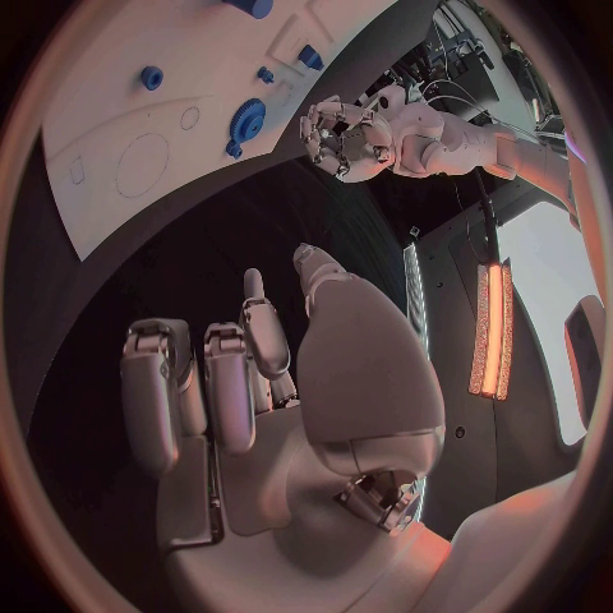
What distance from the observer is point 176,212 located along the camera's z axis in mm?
235

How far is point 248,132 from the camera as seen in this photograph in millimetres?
191

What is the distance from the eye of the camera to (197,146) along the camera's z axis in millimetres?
157

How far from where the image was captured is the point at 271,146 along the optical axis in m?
0.319

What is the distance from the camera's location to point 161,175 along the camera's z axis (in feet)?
0.461

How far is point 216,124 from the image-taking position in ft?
0.503

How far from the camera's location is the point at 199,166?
189 mm

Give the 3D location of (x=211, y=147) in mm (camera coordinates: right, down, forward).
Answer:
(-124, -174, 179)

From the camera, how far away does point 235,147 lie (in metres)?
0.206

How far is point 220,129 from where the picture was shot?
6.51 inches

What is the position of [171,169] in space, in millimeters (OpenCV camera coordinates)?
(-159, -133, 149)
